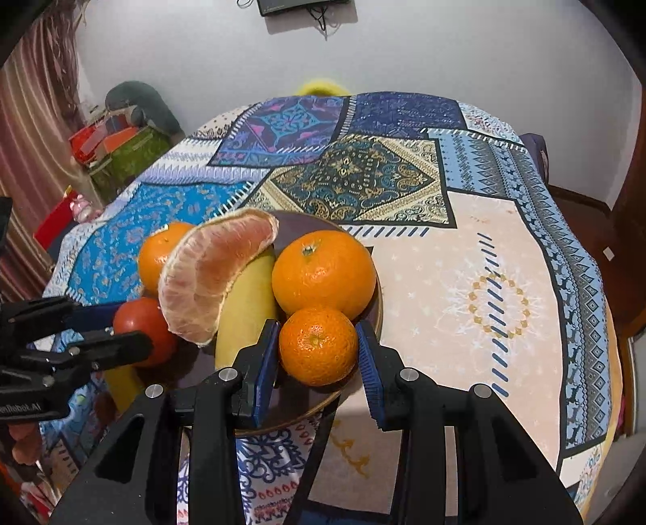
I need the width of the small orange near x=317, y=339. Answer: 3.4 centimetres
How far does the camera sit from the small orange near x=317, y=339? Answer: 10.0 centimetres
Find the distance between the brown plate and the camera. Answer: 11.9 centimetres
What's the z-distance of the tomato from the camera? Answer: 12.5 centimetres
